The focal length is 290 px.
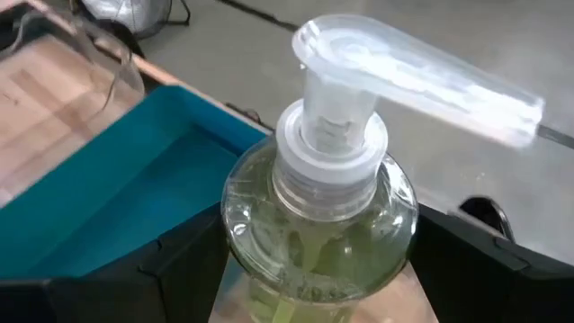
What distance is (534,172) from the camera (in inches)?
48.46

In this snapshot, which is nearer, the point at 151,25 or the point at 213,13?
the point at 151,25

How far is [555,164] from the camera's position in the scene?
1248 mm

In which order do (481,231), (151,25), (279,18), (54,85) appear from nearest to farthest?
(481,231), (54,85), (151,25), (279,18)

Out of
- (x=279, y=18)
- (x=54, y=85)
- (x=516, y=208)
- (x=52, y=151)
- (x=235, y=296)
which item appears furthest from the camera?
(x=279, y=18)

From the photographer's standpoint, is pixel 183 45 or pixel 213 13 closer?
pixel 183 45

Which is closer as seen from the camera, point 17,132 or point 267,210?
point 267,210

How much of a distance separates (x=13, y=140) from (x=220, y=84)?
4.280 ft

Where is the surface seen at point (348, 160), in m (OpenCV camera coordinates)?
(0.015, 0.000, 0.070)

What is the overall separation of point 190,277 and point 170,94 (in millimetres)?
278

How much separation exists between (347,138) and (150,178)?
30.4cm

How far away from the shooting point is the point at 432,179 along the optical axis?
4.068ft

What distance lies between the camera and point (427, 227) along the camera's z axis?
8.6 centimetres

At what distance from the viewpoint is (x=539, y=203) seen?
1.154 meters

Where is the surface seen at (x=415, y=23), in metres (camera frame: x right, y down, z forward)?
(0.830, -0.890, 1.856)

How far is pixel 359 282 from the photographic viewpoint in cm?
8.1

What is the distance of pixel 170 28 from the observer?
1908 millimetres

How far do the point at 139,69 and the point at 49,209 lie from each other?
0.727ft

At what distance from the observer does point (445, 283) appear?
7.9 cm

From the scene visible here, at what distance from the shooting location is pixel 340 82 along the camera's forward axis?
6.0 cm

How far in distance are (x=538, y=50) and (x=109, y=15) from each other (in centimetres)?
241.3

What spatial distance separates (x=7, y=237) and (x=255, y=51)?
5.515ft

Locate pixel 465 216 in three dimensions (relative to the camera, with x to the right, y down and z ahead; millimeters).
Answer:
(145, 44, 232)
